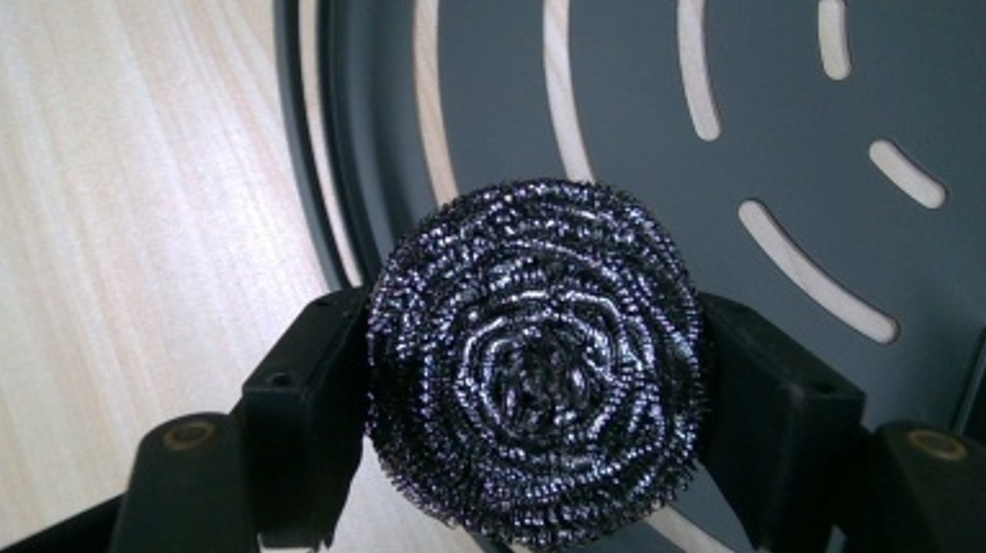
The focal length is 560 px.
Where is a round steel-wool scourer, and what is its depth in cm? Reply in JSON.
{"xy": [539, 399], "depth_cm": 6.9}
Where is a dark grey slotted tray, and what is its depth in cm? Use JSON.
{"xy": [920, 261], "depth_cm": 16.0}
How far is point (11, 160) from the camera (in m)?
0.186
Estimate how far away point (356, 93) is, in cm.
17.3
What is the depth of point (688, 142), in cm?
16.7
